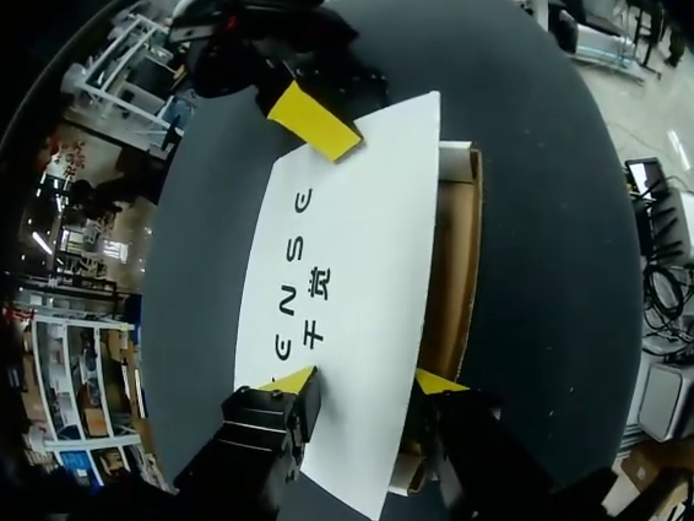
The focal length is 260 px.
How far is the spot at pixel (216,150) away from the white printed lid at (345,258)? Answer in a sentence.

The white printed lid at (345,258) lies at a distance from the spot at pixel (216,150) of about 357 mm.

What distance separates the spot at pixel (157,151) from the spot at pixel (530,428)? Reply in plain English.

Straight-line distance, the spot at pixel (157,151) to the spot at pixel (530,428): 3098 mm.

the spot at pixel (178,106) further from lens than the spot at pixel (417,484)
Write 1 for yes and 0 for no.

1

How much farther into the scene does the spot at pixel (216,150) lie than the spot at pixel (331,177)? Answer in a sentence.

The depth gap between the spot at pixel (331,177) and the farther spot at pixel (216,150) is 216 mm.

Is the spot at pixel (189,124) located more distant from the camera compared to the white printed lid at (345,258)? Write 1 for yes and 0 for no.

1

